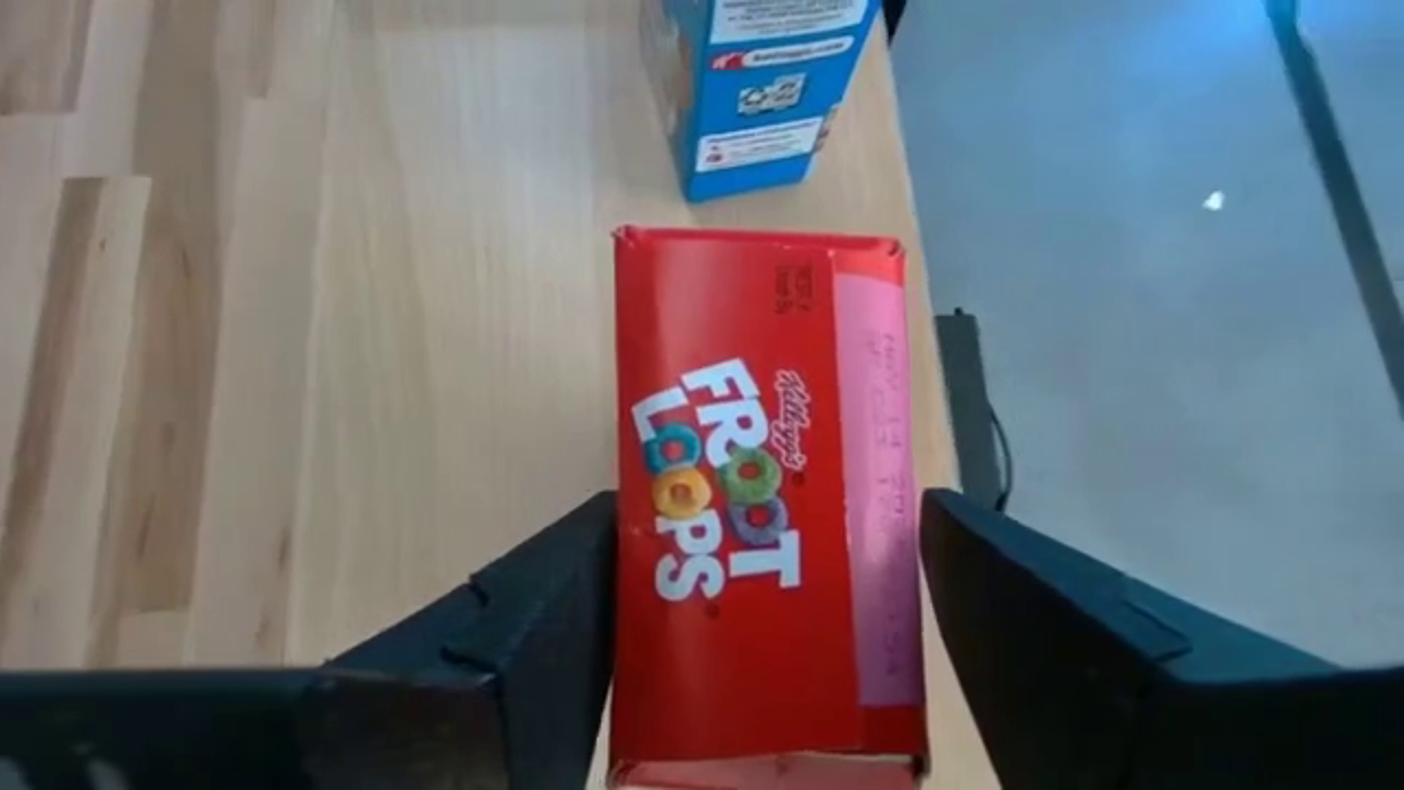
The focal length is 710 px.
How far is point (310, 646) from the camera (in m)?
0.327
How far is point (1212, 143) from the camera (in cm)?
143.4
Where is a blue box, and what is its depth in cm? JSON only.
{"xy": [749, 58], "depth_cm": 17.0}
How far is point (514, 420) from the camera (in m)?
0.212
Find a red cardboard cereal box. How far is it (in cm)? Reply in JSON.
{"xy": [768, 666], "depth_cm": 8.2}
